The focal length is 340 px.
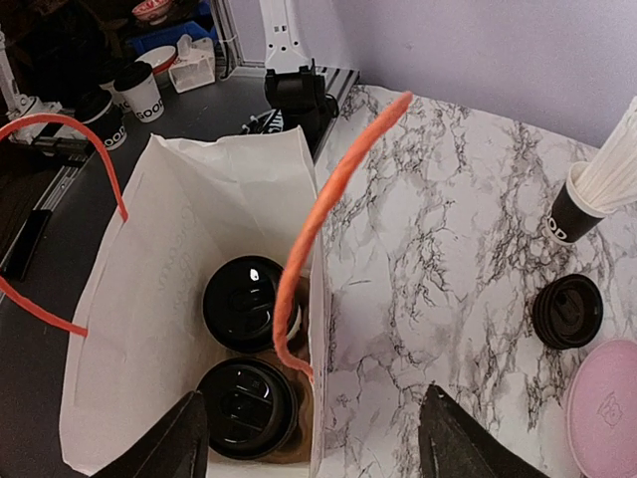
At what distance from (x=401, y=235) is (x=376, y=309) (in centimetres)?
11.3

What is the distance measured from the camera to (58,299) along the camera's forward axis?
1.520ft

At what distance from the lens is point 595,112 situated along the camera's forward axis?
50.3 cm

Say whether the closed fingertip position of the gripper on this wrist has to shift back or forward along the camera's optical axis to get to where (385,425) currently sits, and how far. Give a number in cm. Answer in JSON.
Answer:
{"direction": "forward", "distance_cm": 24.8}

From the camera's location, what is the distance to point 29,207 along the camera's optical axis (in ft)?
1.925

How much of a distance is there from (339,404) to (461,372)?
0.149 m

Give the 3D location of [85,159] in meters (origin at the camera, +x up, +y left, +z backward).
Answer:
(0.169, 0.496, -0.632)

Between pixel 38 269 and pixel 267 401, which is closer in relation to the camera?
pixel 267 401

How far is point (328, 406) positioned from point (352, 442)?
0.166 feet

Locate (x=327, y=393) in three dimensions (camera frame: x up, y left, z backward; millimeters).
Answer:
(-180, -20, -367)

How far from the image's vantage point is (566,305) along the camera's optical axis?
1.111 ft

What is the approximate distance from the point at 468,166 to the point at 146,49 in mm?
805

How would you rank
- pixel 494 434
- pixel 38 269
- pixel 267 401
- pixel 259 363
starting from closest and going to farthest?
pixel 267 401, pixel 259 363, pixel 494 434, pixel 38 269

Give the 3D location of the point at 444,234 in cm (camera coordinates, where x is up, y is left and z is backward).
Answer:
(0.3, -18.8, -45.8)

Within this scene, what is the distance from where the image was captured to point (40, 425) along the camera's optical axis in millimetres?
355

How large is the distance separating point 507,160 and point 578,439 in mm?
450

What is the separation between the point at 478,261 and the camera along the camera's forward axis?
0.432 metres

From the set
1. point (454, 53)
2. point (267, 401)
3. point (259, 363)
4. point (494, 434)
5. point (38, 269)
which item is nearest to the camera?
point (267, 401)

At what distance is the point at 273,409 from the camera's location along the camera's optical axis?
9.32 inches

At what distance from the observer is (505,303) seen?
39.7 centimetres

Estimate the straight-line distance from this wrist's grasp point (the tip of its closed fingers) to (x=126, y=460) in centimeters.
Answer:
5.6

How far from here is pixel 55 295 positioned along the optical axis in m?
0.469

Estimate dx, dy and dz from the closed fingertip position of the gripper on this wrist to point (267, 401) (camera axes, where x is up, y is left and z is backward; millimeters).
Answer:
(-75, 34, -149)

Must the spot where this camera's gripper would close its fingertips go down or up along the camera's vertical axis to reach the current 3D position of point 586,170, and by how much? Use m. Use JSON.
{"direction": "up", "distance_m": 0.141}

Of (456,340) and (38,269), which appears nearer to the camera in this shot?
(456,340)

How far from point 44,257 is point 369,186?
601 millimetres

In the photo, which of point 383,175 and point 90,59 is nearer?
point 383,175
